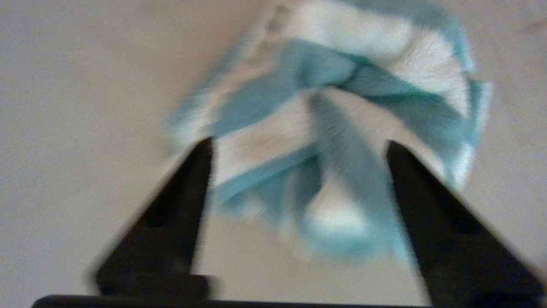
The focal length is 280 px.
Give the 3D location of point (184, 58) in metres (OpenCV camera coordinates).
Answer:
(-0.082, -0.087, 0.257)

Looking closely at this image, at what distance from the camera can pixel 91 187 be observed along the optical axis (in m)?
0.236

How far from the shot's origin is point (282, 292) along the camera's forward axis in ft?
0.748

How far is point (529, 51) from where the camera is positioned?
0.861ft

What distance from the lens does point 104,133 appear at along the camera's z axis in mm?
244

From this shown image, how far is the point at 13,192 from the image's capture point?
23.4cm

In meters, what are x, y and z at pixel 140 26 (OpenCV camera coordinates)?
(-0.124, -0.118, 0.261)

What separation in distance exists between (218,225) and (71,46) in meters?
0.212

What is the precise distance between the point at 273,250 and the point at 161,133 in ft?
0.456

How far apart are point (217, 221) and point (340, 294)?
4.67 inches

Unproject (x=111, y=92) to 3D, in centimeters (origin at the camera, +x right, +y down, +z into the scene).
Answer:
(-14.5, -5.5, 25.0)

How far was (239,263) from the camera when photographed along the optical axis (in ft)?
0.755

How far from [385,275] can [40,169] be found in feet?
1.004

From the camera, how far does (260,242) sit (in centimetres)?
23.4

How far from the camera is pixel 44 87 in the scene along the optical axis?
25.0cm

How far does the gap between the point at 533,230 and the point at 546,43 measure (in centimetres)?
17.6

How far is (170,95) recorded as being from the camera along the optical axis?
251 mm

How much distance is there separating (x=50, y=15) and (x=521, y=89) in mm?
443
